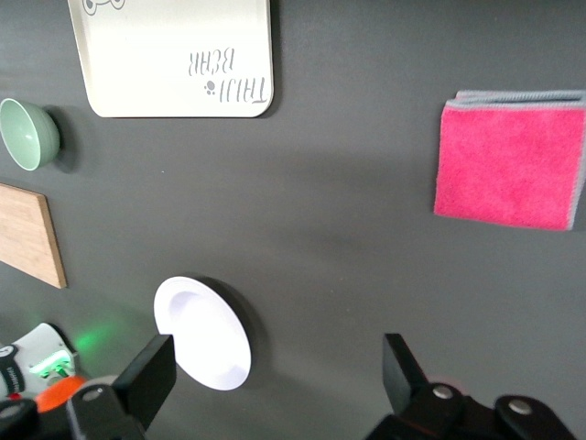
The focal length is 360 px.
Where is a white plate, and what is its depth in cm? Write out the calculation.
Position in the image: (212, 347)
Endpoints: (171, 278), (234, 387)
Size in pixels = sqrt((234 - 171)**2 + (387 - 278)**2) = 126 px
Physical size ~ 21.6 cm
Depth = focal length * physical size / size in pixels = 360 * 21.6 / 126 = 61.7 cm
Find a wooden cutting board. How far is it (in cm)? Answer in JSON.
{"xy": [29, 247], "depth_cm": 89.4}
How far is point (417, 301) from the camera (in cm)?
43.0
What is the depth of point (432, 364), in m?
0.445
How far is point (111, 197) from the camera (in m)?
0.680
